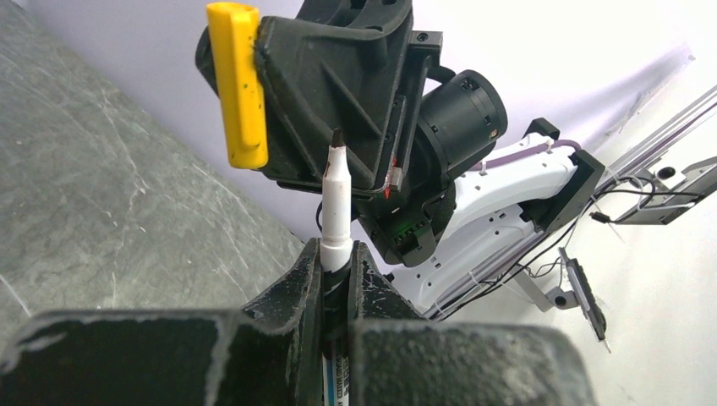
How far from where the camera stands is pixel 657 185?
0.726 meters

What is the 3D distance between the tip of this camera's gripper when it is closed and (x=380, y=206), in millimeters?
123

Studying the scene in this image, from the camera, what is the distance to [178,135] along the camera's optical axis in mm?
720

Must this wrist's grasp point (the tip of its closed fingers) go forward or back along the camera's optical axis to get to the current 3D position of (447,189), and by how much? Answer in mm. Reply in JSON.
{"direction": "forward", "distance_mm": 141}

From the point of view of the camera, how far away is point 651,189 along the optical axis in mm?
705

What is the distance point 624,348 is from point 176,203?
145.9 centimetres

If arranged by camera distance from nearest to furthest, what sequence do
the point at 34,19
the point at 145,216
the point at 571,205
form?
the point at 571,205
the point at 145,216
the point at 34,19

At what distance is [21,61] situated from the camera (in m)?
0.492

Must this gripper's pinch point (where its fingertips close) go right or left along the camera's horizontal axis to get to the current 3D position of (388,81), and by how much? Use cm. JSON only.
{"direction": "right", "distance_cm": 2.0}

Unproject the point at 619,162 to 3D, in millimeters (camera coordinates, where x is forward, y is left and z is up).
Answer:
(748, -542, 88)

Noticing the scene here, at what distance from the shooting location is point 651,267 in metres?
1.104

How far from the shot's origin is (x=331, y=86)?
0.130 metres

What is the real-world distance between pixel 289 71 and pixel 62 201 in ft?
1.347

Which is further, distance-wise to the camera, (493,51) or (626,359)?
(626,359)

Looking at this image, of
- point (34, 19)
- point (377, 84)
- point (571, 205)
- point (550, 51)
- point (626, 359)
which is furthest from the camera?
point (626, 359)

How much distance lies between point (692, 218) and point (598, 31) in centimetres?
69.4

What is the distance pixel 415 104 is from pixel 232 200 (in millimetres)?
541

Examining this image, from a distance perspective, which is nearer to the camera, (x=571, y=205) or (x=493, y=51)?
(x=571, y=205)

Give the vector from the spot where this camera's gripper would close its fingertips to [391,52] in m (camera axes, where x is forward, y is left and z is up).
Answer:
(0.020, -0.022, 0.089)

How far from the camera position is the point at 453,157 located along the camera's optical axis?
25.4 cm

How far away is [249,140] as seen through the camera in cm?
9.6

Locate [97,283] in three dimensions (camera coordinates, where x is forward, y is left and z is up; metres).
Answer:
(0.349, 0.251, -0.076)

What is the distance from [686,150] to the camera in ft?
2.531

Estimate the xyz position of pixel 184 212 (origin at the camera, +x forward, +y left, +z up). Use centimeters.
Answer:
(52.9, 25.1, -1.1)

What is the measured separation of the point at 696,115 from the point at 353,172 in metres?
0.876

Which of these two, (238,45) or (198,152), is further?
(198,152)

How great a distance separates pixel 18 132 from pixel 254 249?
0.326 metres
